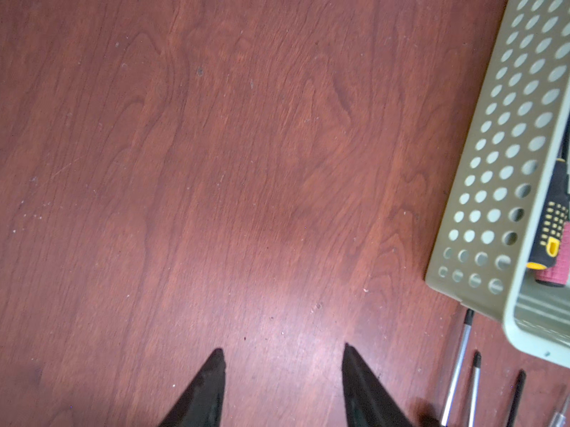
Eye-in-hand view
<question>Depth reading at pixel (172, 234)? I need it in cm.</question>
<answer>19.7cm.</answer>
<question>What depth does the camera see pixel (10, 231) at? I need it in cm.</question>
<answer>18.5cm.</answer>
<question>How far away from the viewer does pixel (386, 134) sit? I need it in cm.</question>
<answer>21.7cm.</answer>
<question>What's the z-distance of pixel (472, 290) from the camera? I need it in cm.</question>
<answer>16.2cm.</answer>
